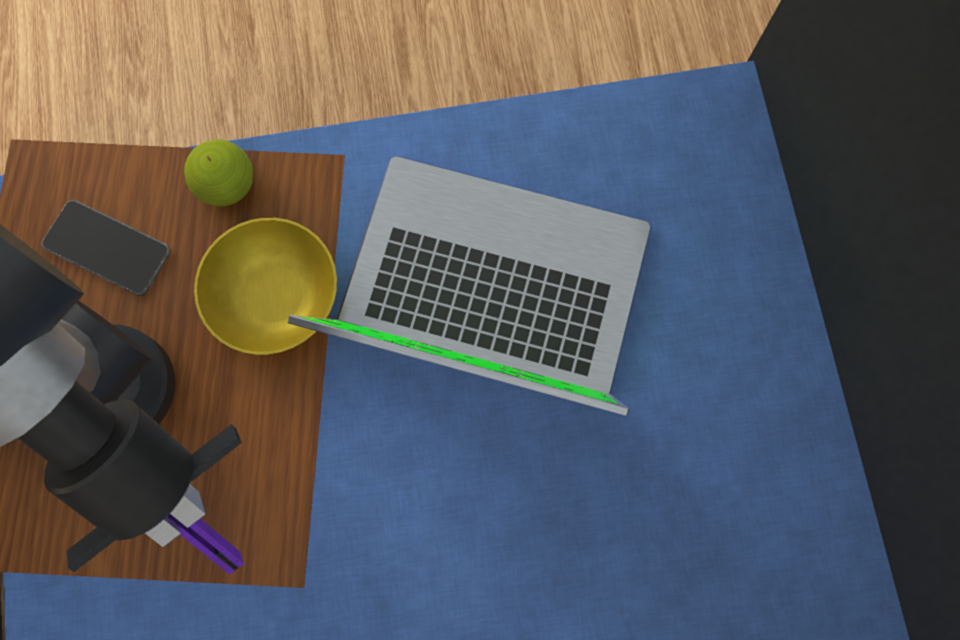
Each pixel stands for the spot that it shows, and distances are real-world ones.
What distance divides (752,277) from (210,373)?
637 mm

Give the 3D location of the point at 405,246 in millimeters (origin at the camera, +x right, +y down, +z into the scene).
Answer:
(-87, -86, 1038)

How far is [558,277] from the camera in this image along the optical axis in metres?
1.028

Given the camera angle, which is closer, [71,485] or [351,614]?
[71,485]

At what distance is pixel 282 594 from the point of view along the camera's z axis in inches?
37.61

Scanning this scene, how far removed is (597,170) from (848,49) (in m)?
0.310

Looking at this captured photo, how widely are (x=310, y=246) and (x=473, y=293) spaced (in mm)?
195

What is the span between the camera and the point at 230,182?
3.302ft

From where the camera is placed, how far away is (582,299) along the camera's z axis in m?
1.021

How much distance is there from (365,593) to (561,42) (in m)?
1.227

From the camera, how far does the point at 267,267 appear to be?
1.039 meters

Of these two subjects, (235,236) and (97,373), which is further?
(235,236)

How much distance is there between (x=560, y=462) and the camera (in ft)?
3.246

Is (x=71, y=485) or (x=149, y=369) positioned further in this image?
(x=149, y=369)

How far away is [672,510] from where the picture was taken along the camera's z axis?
97.7cm

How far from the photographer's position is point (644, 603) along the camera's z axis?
3.127 feet

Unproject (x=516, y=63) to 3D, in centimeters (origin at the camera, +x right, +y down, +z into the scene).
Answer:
(7.3, -51.4, 177.8)
